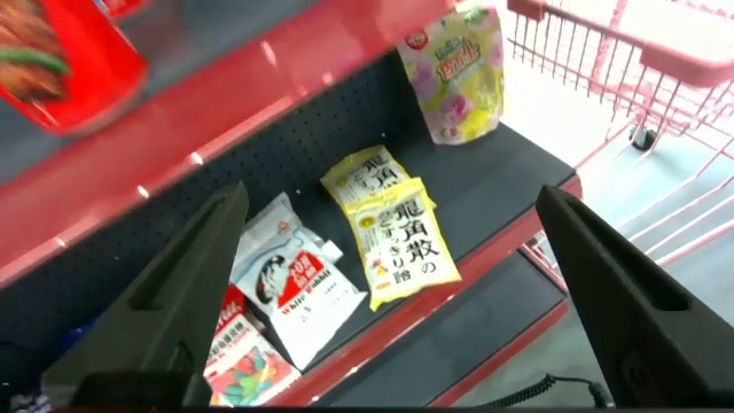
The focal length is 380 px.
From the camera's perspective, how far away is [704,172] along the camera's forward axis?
1.030 m

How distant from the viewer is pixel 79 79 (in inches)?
6.98

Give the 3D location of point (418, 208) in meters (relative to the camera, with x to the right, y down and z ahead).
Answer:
(0.081, -0.009, 0.587)

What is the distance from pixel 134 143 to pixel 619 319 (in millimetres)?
221

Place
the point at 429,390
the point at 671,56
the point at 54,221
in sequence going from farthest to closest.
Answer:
the point at 429,390 → the point at 671,56 → the point at 54,221

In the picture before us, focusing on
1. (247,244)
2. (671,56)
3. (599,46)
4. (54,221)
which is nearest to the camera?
(54,221)

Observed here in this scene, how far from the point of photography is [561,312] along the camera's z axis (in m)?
0.861

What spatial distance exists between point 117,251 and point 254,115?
495mm

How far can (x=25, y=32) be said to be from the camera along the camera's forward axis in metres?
0.158

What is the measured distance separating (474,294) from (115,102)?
85.0 cm

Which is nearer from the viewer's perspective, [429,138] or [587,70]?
[587,70]

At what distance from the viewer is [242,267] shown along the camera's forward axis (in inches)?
22.56

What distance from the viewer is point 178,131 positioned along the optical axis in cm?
20.5

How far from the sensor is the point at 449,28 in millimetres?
576

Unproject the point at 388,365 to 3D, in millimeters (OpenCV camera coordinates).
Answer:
(51, 345, 865)

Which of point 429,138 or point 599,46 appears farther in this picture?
point 429,138

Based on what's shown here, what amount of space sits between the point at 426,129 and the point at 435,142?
0.040 m

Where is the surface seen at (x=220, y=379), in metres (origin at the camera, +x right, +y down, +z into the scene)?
(-0.197, 0.224, 0.515)

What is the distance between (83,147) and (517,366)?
955 millimetres

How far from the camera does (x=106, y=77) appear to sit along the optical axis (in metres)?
0.183

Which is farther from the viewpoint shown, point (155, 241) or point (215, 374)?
point (155, 241)

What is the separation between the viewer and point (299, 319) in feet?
1.740

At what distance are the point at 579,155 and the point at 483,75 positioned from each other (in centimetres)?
67.2
